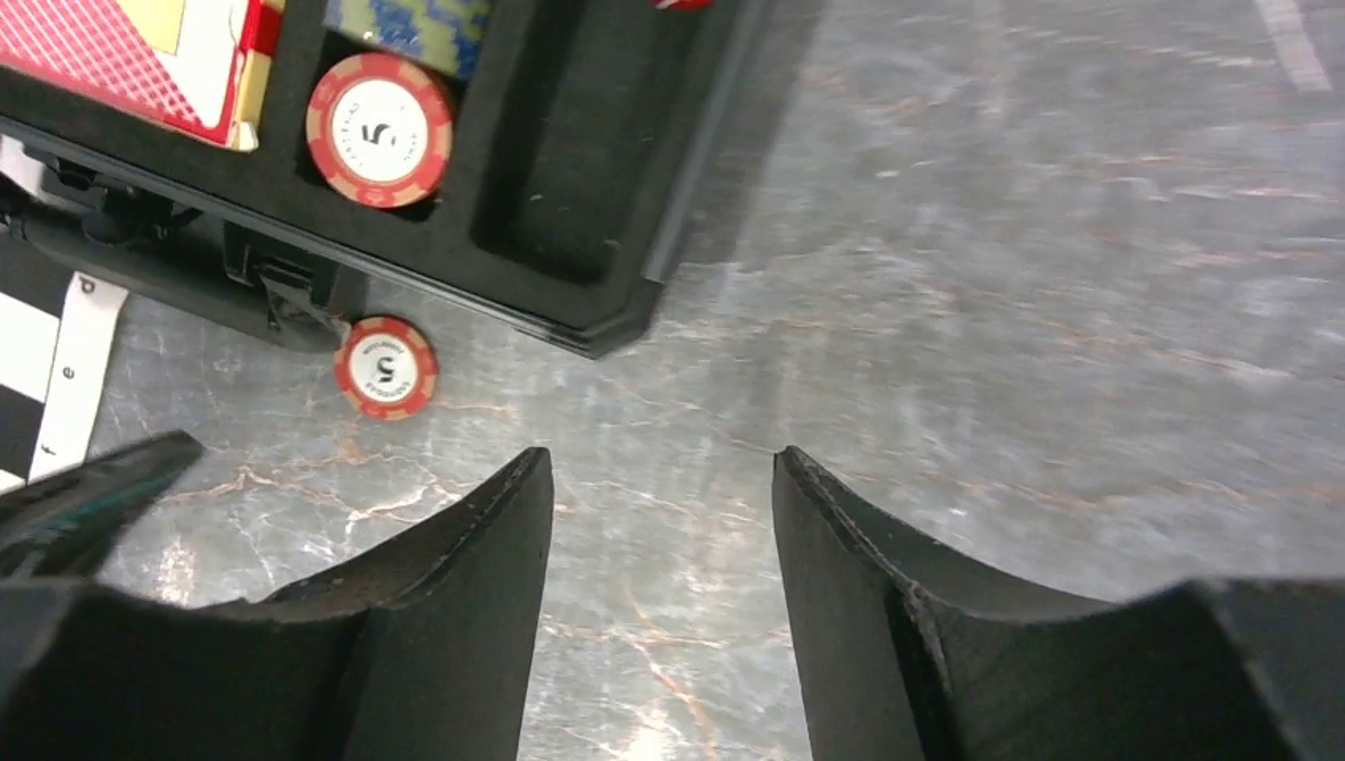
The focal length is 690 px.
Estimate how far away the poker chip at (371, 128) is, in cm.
18.9
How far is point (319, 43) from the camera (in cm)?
18.2
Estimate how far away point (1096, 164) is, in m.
0.23
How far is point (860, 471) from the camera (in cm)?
25.9
